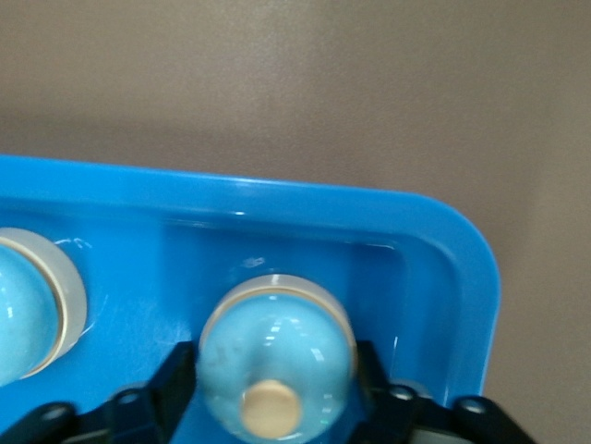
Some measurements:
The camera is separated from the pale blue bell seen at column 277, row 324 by 11.9 cm.
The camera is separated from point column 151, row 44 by 14.1 cm.
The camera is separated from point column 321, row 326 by 12.3 cm.
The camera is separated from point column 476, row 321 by 12.1 cm.
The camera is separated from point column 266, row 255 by 15.3 cm.
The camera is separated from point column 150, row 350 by 16.2 cm.
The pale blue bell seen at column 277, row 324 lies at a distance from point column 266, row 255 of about 3.9 cm.
